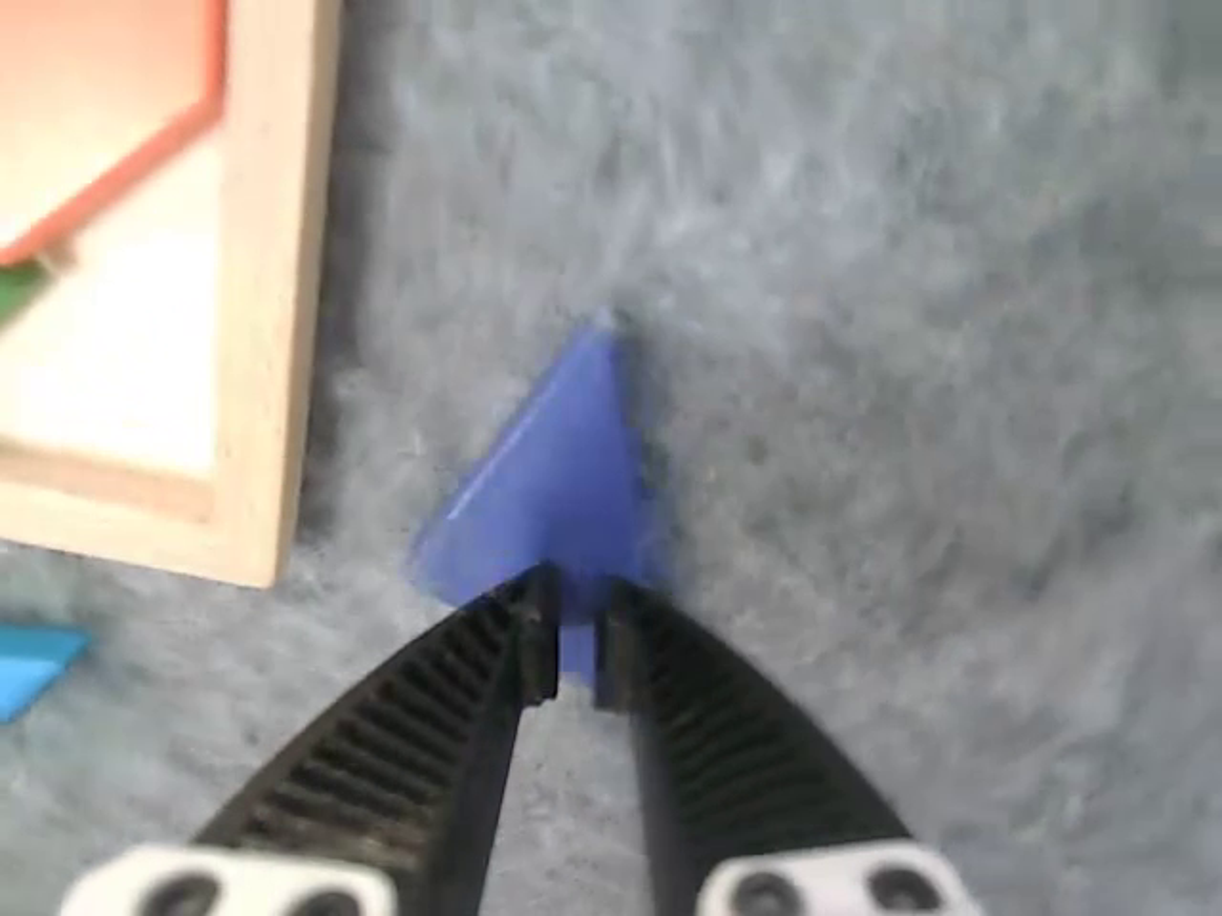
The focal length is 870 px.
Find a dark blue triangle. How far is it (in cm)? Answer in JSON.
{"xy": [554, 495], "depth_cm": 11.7}
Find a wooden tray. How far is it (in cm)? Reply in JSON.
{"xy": [155, 376], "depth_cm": 10.9}
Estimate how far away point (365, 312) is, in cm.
10.9
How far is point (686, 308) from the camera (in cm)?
10.7
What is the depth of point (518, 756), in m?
0.140
